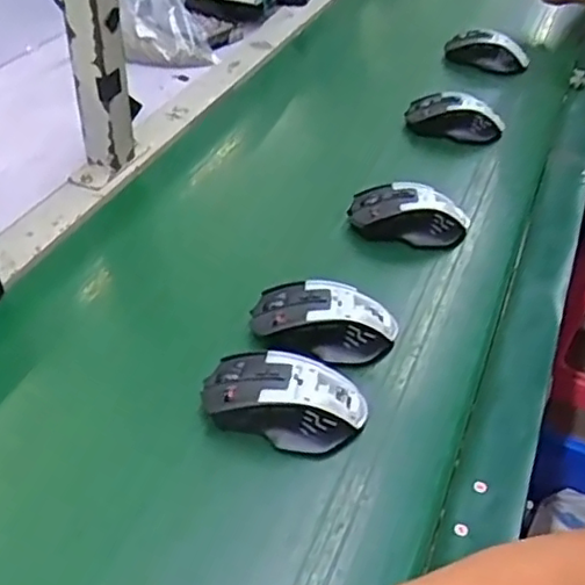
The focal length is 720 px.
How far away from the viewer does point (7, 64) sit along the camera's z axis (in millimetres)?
942

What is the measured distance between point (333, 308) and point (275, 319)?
0.154 feet

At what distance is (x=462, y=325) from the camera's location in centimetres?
62.2

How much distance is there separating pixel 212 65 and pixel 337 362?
55.9 cm

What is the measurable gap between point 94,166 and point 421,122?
380 mm

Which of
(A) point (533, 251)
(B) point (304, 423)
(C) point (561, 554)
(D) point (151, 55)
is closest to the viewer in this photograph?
(C) point (561, 554)

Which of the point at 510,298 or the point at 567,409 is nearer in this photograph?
the point at 510,298

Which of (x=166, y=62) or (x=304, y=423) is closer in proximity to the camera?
(x=304, y=423)

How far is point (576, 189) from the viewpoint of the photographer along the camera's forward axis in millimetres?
784

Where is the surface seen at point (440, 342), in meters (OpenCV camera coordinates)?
(0.122, 0.042, 0.597)

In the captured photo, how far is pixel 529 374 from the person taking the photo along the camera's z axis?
22.77 inches

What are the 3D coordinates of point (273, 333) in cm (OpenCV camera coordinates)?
(-1.5, 3.2, 56.7)

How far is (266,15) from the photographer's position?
1.107 meters

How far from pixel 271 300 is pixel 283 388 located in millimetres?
104

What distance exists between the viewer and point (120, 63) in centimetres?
69.1

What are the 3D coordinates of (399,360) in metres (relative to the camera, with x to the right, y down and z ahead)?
(0.085, 0.054, 0.572)

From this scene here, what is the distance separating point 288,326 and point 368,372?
7.2 cm

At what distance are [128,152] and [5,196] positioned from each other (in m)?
0.136

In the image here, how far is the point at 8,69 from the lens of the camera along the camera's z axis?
37.31 inches

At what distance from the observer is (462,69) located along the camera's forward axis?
1.015 metres

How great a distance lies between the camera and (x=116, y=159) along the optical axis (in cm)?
75.7

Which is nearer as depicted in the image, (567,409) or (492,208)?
(492,208)

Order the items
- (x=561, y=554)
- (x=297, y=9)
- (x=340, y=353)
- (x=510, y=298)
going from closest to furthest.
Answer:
(x=561, y=554) → (x=340, y=353) → (x=510, y=298) → (x=297, y=9)
